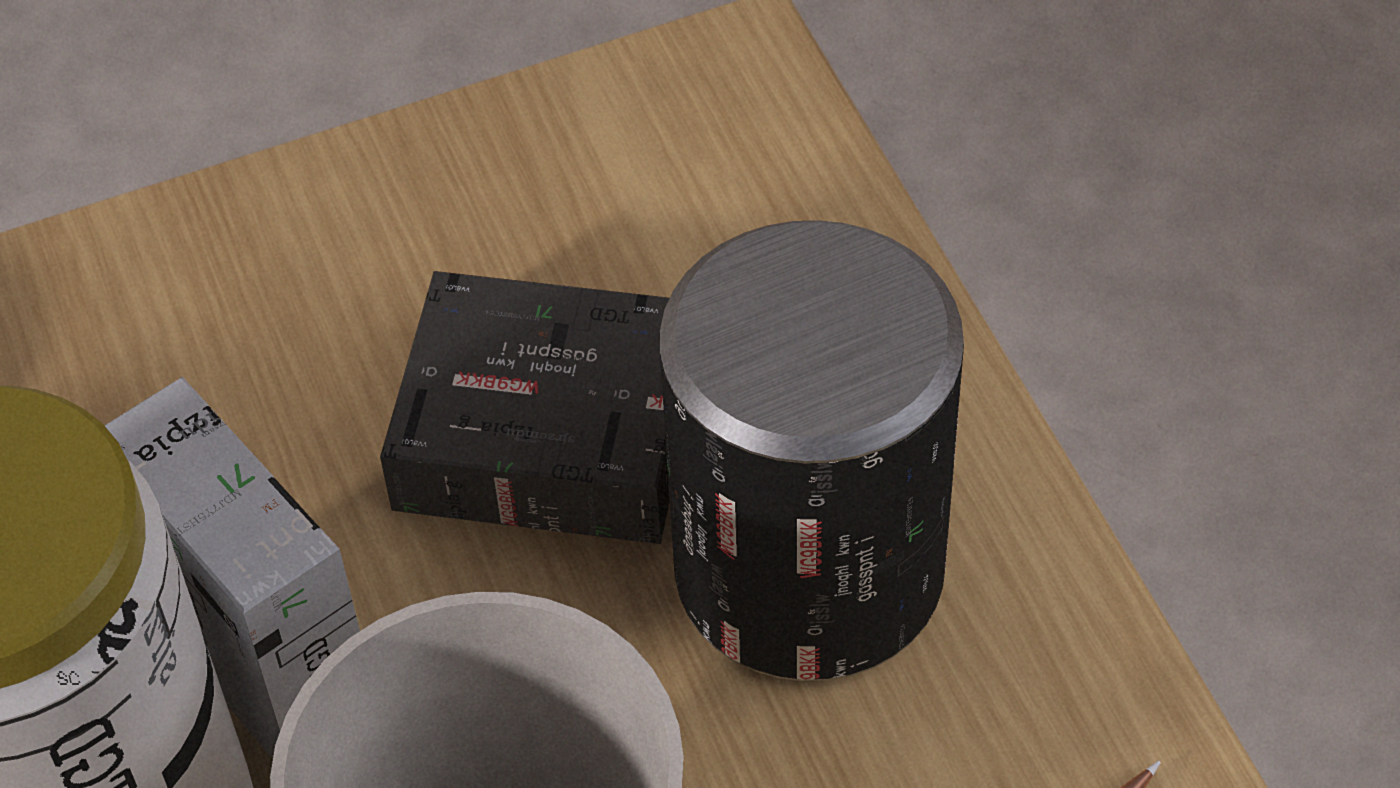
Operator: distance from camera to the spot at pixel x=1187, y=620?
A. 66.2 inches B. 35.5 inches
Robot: A.
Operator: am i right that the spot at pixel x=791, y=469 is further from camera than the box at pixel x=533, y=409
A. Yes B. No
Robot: B.
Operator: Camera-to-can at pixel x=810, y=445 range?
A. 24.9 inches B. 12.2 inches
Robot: A.
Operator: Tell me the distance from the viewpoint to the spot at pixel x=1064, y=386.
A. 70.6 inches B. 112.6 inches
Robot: A.
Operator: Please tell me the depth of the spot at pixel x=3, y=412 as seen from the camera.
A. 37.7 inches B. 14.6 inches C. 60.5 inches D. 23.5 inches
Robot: D.
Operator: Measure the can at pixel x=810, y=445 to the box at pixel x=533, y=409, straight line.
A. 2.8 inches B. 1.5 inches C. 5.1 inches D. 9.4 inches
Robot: C.
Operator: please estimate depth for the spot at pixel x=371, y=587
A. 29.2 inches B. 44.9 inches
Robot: A.
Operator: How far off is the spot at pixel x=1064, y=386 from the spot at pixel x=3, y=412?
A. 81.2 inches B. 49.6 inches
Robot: B.
